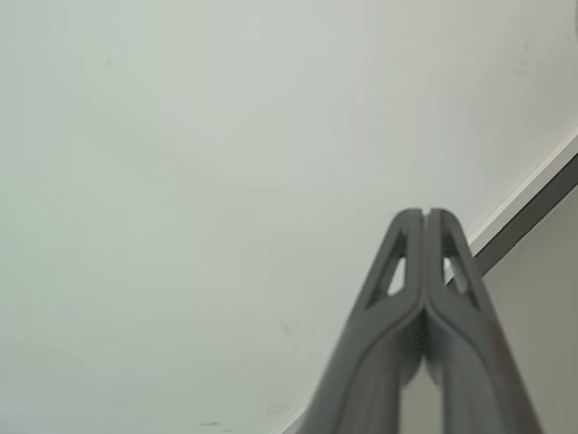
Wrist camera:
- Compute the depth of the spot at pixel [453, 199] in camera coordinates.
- ~29.8in
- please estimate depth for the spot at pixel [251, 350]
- ~37.4in
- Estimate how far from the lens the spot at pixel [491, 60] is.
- ~25.2in
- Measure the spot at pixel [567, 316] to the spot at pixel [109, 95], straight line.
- ~25.2in
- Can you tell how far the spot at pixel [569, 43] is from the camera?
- ~24.2in
